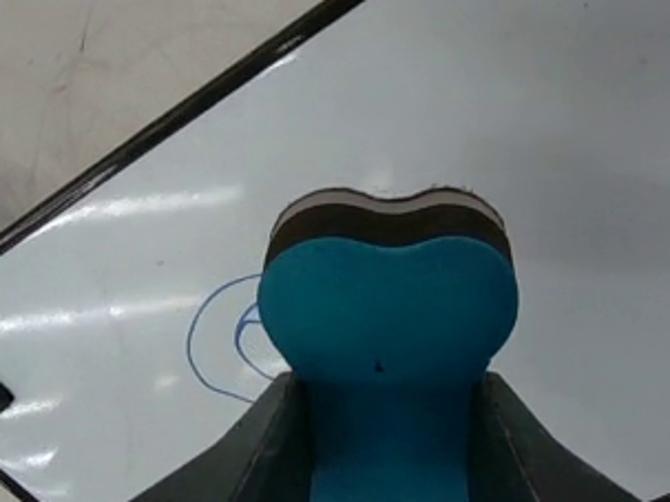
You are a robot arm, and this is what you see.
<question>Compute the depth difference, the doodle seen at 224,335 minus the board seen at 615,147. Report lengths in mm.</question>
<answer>47</answer>
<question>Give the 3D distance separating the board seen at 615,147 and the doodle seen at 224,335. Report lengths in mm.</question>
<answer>140</answer>
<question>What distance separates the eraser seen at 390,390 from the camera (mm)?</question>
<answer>139</answer>
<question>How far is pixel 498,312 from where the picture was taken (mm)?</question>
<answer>133</answer>
